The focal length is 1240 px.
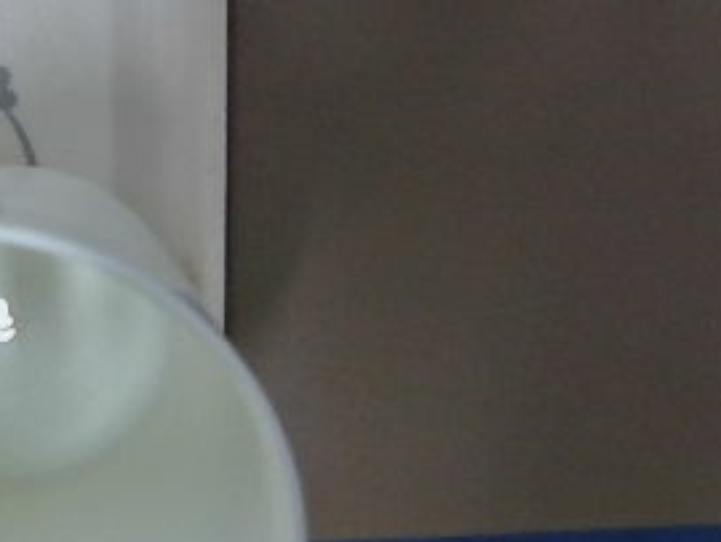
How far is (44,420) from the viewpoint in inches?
8.73

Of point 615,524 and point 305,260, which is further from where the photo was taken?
point 615,524

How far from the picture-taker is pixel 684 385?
0.796 ft

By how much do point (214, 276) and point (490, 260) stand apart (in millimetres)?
50

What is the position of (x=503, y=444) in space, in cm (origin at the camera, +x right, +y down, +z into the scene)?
(2.6, 3.2, 24.0)

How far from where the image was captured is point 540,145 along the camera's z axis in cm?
22.4

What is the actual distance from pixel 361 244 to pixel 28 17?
0.234 ft

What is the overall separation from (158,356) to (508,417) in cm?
6.7

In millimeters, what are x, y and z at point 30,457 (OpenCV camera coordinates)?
(-59, 34, 222)

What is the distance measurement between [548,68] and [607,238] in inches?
1.33

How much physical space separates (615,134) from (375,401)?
0.065 m

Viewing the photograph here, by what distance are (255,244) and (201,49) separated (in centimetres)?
3.7

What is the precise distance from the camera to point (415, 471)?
0.783 feet

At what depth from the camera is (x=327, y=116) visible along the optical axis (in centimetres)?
21.6

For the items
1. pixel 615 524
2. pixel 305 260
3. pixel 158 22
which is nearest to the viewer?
pixel 158 22

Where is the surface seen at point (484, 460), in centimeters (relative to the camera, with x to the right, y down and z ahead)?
(2.3, 3.5, 24.0)

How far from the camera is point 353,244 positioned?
0.224 m

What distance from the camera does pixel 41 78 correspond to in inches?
8.01

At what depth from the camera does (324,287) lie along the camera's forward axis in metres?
0.225

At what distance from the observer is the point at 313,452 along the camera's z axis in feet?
0.769

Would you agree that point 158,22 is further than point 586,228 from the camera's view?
No

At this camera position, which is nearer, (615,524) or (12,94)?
(12,94)

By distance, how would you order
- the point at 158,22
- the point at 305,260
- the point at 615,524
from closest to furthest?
the point at 158,22 < the point at 305,260 < the point at 615,524
